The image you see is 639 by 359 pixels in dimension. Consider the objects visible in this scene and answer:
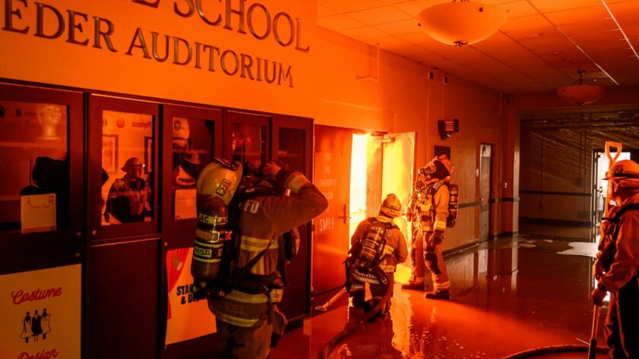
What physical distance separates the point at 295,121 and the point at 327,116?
1483 millimetres

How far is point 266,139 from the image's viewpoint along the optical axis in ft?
16.0

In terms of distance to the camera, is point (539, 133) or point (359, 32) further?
point (539, 133)

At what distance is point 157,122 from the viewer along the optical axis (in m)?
3.86

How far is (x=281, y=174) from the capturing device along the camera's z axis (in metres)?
3.32

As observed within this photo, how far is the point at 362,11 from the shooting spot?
598 centimetres

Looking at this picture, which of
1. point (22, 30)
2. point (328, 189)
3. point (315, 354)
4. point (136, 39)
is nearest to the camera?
point (22, 30)

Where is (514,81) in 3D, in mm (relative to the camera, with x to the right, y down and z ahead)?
(4395, -2207, 10710)

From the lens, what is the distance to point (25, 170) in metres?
3.34

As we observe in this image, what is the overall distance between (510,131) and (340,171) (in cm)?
763

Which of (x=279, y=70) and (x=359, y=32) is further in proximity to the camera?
(x=359, y=32)

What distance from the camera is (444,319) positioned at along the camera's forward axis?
5.67 m

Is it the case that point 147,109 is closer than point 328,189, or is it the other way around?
point 147,109

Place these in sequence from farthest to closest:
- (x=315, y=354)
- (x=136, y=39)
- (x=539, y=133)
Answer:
(x=539, y=133)
(x=315, y=354)
(x=136, y=39)

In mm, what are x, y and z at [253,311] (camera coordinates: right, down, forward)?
(-426, 851, 3075)

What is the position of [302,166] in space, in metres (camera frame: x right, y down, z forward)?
(-0.19, -0.15, 5.35)

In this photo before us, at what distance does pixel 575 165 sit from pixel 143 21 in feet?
51.2

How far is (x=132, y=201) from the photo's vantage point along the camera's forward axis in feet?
12.6

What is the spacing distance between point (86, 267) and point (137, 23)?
1.90 meters

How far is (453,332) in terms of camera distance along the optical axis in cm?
526

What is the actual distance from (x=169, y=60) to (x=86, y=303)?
2.01 metres

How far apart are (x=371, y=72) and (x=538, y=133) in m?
10.9

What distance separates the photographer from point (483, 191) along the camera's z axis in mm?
11816
